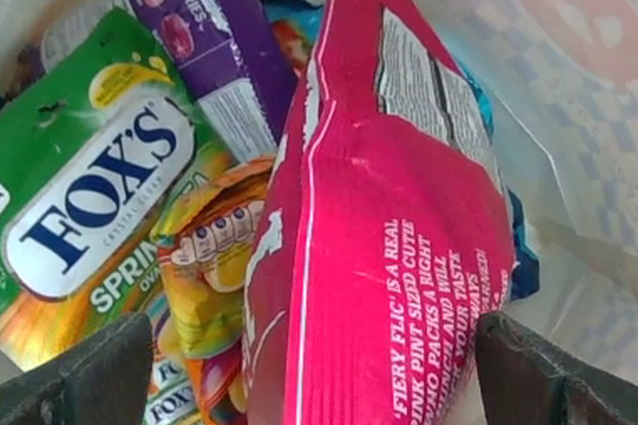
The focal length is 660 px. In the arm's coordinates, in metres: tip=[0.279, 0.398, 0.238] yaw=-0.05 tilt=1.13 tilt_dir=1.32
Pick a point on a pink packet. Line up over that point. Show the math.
Pink packet: at (382, 263)
Going straight down, the gripper lands at: (312, 324)
Offset right in the image ≈ 0.010 m
Offset up in the image ≈ 0.013 m
Image right, in the arm's axes = (cos(yaw), sin(yaw)) = (cos(-0.05), sin(-0.05)) = (0.999, -0.050)
Image up, in the arm's axes = (-sin(yaw), cos(yaw)) = (0.050, 0.999)
Move = offset right * image right + offset up * image up = 0.010 * (0.999, -0.050) + 0.013 * (0.050, 0.999) = (0.011, 0.012) m
Target = tip + move = (0.279, 0.398) + (0.011, 0.012) = (0.290, 0.410) m
Length of the move = sqrt(0.011^2 + 0.012^2) = 0.016 m
Lined up before moving (within 0.02 m)? 0.016 < 0.02, so yes
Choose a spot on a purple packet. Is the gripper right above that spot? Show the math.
Purple packet: at (210, 12)
Going straight down, the gripper lands at: (312, 324)
Offset right in the image ≈ -0.010 m
Offset up in the image ≈ 0.116 m
Image right, in the arm's axes = (cos(yaw), sin(yaw)) = (cos(-0.05), sin(-0.05)) = (0.999, -0.050)
Image up, in the arm's axes = (-sin(yaw), cos(yaw)) = (0.050, 0.999)
Move = offset right * image right + offset up * image up = -0.010 * (0.999, -0.050) + 0.116 * (0.050, 0.999) = (-0.004, 0.116) m
Target = tip + move = (0.279, 0.398) + (-0.004, 0.116) = (0.275, 0.514) m
Length of the move = sqrt((-0.004)^2 + 0.116^2) = 0.116 m
Lined up (within 0.02 m)? 0.116 >= 0.02, so no
